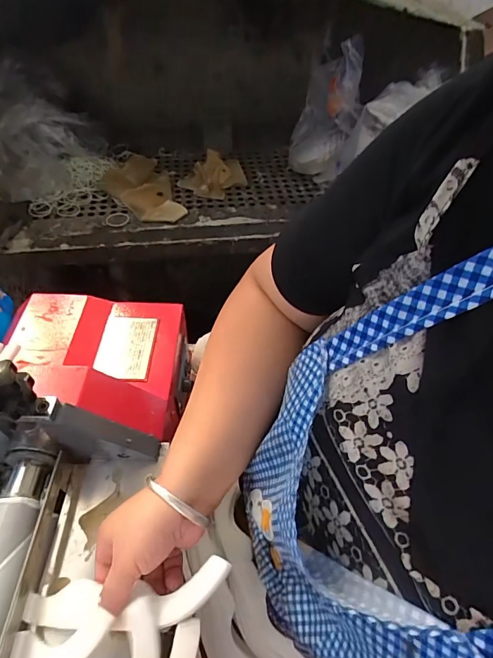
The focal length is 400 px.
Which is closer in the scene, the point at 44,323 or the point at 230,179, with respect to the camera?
the point at 44,323

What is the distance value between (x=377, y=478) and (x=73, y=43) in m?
1.04

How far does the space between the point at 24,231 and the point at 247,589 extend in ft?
2.49

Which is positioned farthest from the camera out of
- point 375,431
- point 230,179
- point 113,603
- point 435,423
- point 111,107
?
point 111,107

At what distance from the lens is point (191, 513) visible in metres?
0.31

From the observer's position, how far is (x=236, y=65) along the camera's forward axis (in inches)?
39.48

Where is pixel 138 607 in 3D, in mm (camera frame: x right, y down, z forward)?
(-80, 205, 295)

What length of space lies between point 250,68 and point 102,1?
0.38 metres

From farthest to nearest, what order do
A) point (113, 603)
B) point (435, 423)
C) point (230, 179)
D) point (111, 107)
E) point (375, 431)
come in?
1. point (111, 107)
2. point (230, 179)
3. point (113, 603)
4. point (375, 431)
5. point (435, 423)

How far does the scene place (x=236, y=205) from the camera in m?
0.89

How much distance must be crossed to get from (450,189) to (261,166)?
87.9 cm

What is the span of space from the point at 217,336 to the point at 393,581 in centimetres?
22.9

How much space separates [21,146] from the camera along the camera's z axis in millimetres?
854

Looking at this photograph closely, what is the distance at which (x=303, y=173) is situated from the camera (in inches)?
38.08

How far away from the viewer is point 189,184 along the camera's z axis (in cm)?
91.6

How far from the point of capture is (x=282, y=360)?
0.36m

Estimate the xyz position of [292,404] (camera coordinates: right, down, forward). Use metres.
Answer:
(0.032, 0.053, 0.282)

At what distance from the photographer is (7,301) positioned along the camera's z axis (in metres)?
0.56

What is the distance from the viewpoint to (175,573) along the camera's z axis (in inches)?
13.30

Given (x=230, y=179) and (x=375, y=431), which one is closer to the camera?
(x=375, y=431)

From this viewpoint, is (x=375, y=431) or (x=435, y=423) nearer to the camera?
(x=435, y=423)

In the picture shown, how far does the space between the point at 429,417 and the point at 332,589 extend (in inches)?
4.75

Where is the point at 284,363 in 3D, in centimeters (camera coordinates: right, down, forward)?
(3.5, 3.2, 36.3)
